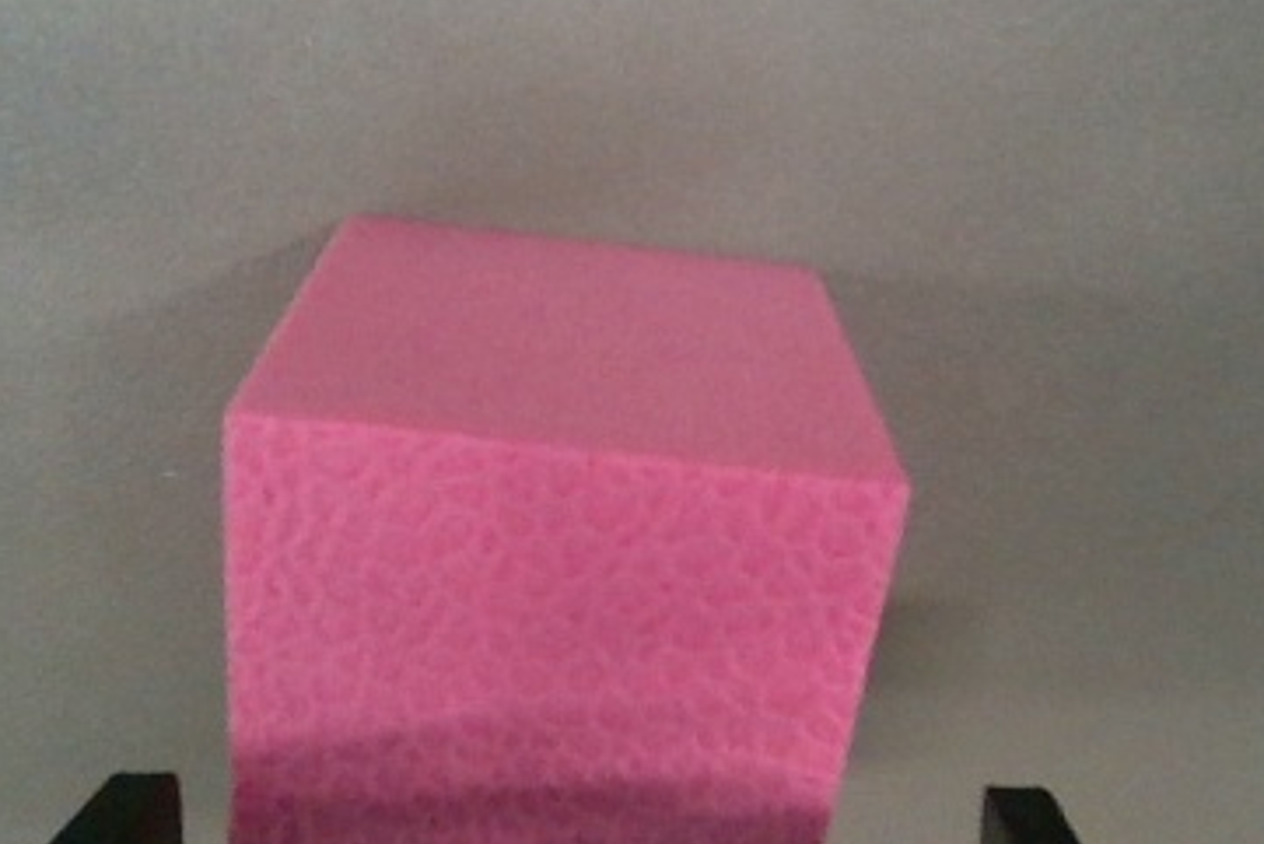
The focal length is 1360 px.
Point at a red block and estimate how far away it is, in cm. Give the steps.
Pixel: (554, 590)
Edge pixels: (226, 573), (875, 628)
Apparent span = √((875 − 226)² + (628 − 573)²) = 651 px
Actual span ≈ 6.0 cm
Depth = focal length × actual span / apparent span = 1360 × 6.0 / 651 = 12.5 cm
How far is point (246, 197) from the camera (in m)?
0.166
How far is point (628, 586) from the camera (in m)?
0.124
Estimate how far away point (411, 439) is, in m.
0.119
